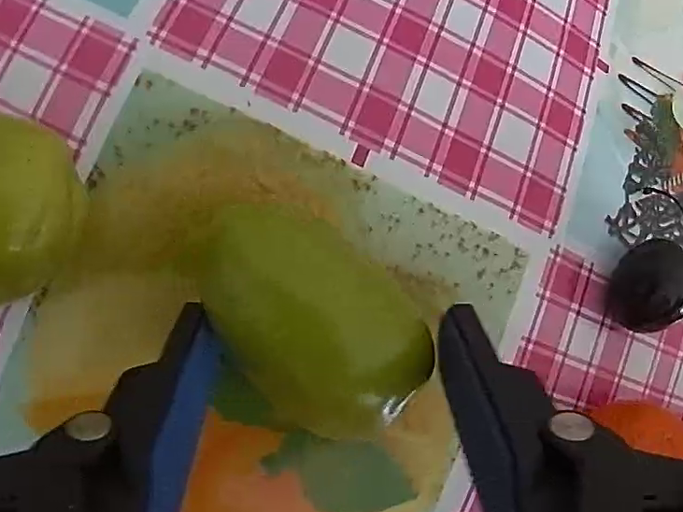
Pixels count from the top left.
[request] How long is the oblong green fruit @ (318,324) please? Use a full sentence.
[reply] The longest side of the oblong green fruit @ (318,324) is approximately 0.055 m.
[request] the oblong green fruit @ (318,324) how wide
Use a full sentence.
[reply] The oblong green fruit @ (318,324) is roughly 0.033 m across.
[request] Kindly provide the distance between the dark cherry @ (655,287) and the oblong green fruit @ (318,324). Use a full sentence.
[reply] Taking depth into account, the dark cherry @ (655,287) and the oblong green fruit @ (318,324) are 0.102 m apart.
